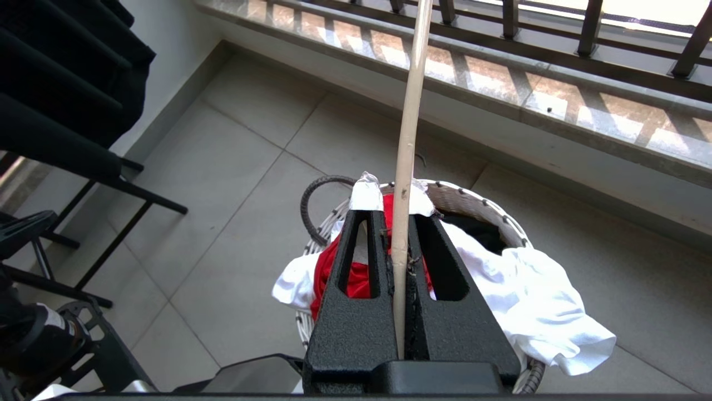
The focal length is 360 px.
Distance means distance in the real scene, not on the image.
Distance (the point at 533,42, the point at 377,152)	50.6 cm
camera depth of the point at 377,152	102.1 cm
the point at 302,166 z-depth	111.7 cm
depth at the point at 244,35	121.7 cm
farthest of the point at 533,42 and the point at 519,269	The point at 533,42
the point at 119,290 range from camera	122.9 cm
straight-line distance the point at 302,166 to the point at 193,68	69.5 cm
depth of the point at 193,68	141.0 cm
